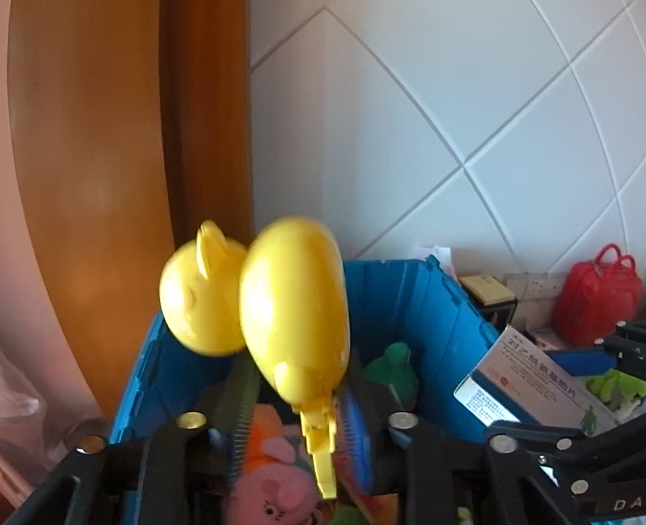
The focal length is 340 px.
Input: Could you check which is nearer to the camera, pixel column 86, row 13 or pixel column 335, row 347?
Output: Pixel column 335, row 347
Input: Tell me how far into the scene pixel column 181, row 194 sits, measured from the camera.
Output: 19.6 inches
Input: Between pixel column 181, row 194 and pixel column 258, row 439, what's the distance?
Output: 15.0 inches
